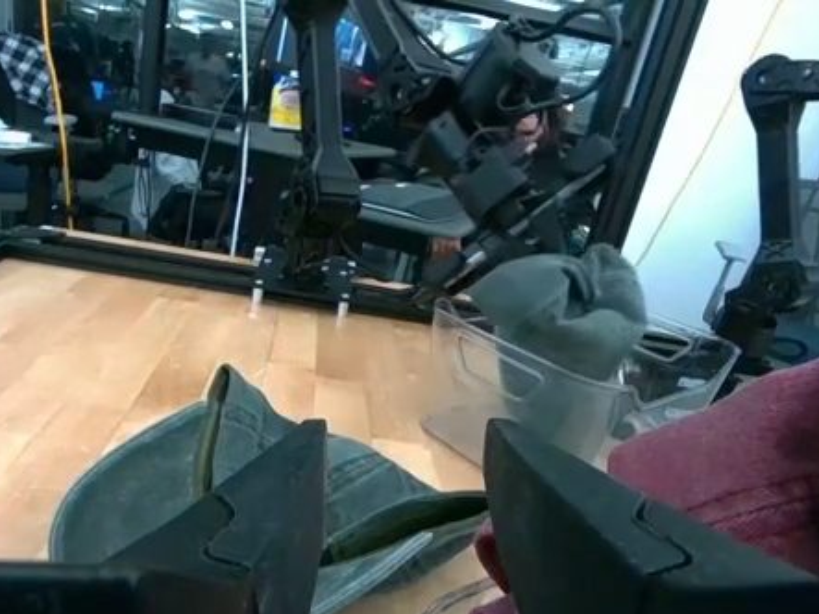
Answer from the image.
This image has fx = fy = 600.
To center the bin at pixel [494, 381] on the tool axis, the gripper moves 0.105 m to the right and 0.125 m down.
